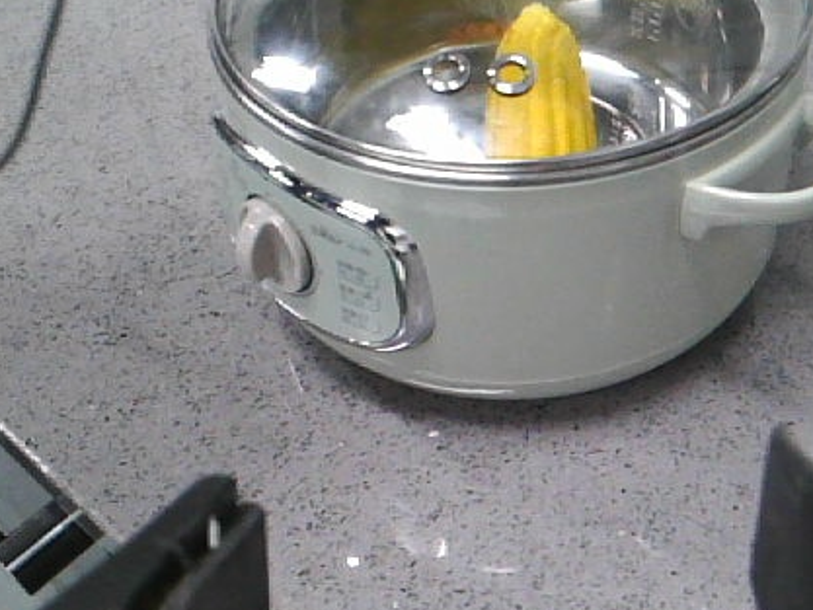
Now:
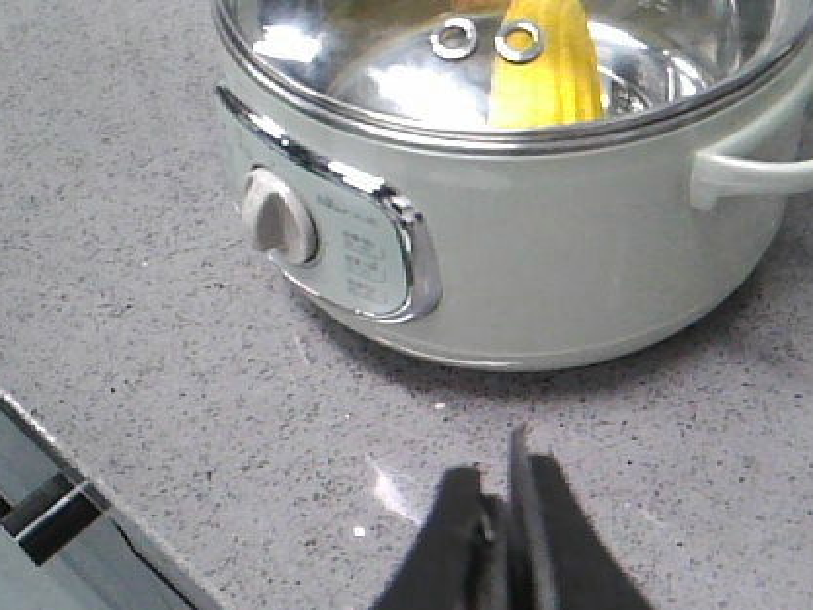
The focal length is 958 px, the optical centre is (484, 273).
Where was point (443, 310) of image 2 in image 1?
[437, 339]
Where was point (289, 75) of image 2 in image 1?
[284, 106]
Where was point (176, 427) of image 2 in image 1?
[170, 456]
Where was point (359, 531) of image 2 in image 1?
[353, 560]
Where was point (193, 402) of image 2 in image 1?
[188, 431]
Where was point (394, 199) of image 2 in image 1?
[388, 230]
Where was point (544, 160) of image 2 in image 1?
[538, 191]
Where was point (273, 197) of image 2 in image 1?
[268, 227]
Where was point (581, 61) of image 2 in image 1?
[574, 92]
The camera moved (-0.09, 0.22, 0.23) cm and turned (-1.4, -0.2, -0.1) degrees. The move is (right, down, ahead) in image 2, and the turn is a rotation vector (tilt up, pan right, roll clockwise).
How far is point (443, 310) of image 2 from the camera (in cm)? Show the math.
Same point in image 1: (437, 339)
Lens distortion: small
Without the rotation = (437, 339) rotated by (1.4, 0.2, 0.1) degrees = (440, 315)
Parallax in y = 315 - 310 = 5 px, too small to triangulate
Depth by eye: about 35.4 cm
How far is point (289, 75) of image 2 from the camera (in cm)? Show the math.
Same point in image 1: (284, 106)
Lens distortion: small
Without the rotation = (284, 106) rotated by (1.4, 0.2, 0.1) degrees = (287, 82)
Parallax in y = 82 - 75 = 7 px, too small to triangulate
Depth by eye: about 33.7 cm
